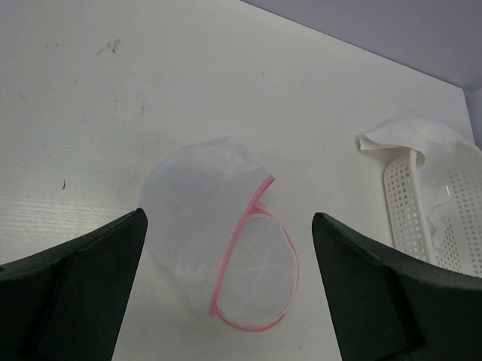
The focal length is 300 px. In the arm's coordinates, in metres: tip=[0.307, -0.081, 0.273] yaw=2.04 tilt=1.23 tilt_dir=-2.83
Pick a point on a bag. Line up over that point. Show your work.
Bag: pixel (226, 240)
Where the gripper would land: (152, 252)
Offset right in the picture ≈ 0.100 m
Offset up in the picture ≈ 0.022 m
Picture right, in the arm's axes = (cos(yaw), sin(yaw)) = (cos(2.04), sin(2.04)) = (-0.452, 0.892)
Picture up, in the arm's axes = (-sin(yaw), cos(yaw)) = (-0.892, -0.452)
Move = offset right × picture right + offset up × picture up = 0.100 × (-0.452, 0.892) + 0.022 × (-0.892, -0.452) = (-0.065, 0.079) m
Goal = tip + move = (0.307, -0.081) + (-0.065, 0.079) = (0.242, -0.002) m
Length of the move = √((-0.065)² + 0.079²) = 0.102 m
Already lined up (within 0.02 m)? 0.102 ≥ 0.02, so no
